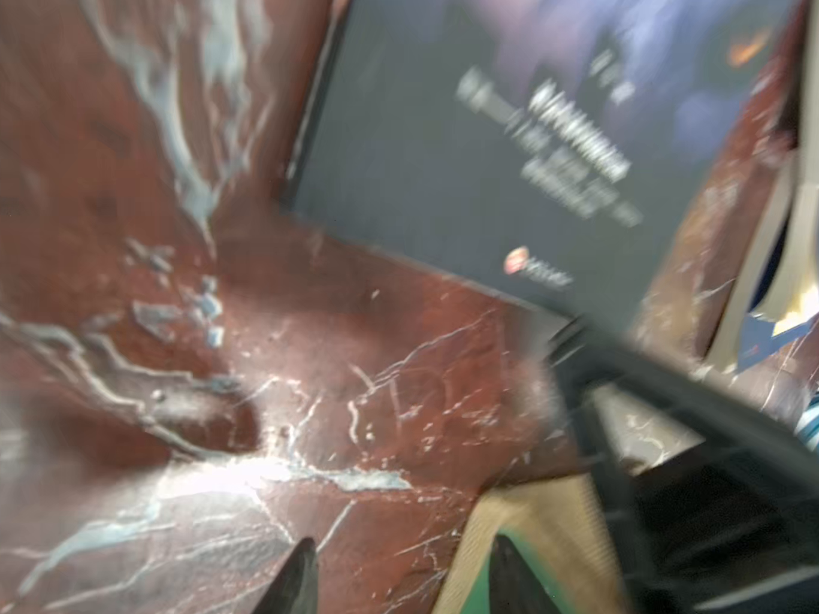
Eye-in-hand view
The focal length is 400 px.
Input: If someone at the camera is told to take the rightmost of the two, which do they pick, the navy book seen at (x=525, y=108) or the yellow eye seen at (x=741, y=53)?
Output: The yellow eye
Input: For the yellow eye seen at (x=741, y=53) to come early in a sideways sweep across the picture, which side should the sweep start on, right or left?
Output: Right
